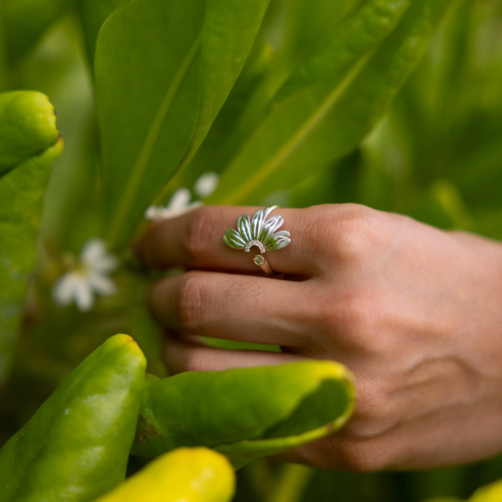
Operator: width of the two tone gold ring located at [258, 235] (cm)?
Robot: 1.8 cm
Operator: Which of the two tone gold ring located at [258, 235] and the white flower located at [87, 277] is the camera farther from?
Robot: the white flower
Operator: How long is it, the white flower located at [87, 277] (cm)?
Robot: 2.5 cm
